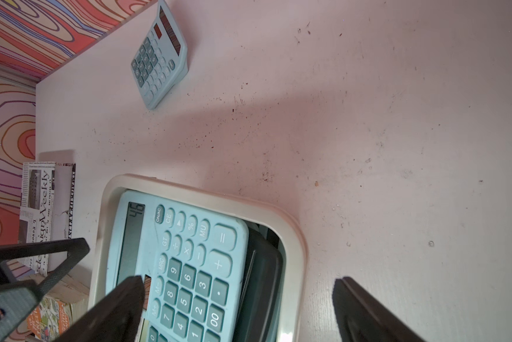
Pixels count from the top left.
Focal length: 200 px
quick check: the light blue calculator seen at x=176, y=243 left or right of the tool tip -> I'd say left.
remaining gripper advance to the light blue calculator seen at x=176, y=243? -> That'd be 8.3 centimeters.
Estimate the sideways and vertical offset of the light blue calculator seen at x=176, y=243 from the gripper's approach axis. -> Move the gripper 6.6 centimeters left and 5.4 centimeters down.
